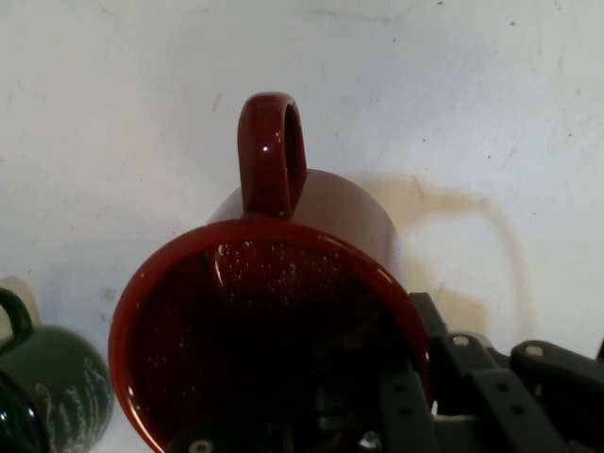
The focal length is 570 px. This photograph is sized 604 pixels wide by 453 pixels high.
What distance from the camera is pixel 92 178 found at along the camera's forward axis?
313mm

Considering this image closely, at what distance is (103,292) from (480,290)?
0.20 m

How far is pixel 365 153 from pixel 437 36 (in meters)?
0.07

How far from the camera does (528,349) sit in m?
0.14

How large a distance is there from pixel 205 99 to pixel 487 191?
0.501 feet

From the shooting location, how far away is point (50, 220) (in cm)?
31.7

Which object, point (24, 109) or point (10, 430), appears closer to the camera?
point (10, 430)

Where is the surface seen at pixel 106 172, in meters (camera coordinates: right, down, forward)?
(-0.107, -0.029, 0.311)

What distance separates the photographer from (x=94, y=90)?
0.31 meters

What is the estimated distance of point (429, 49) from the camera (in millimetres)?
287

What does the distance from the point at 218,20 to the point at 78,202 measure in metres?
0.12

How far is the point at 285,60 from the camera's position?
0.969ft

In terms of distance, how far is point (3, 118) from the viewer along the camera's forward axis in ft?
1.04

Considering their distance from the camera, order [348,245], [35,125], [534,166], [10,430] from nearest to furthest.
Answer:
[348,245] < [10,430] < [534,166] < [35,125]

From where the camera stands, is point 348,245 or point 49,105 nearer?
point 348,245

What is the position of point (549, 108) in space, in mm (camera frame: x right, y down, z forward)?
(121, -58, 281)

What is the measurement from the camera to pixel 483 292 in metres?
0.29

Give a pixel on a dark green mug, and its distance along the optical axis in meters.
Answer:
(52, 396), 0.261 meters
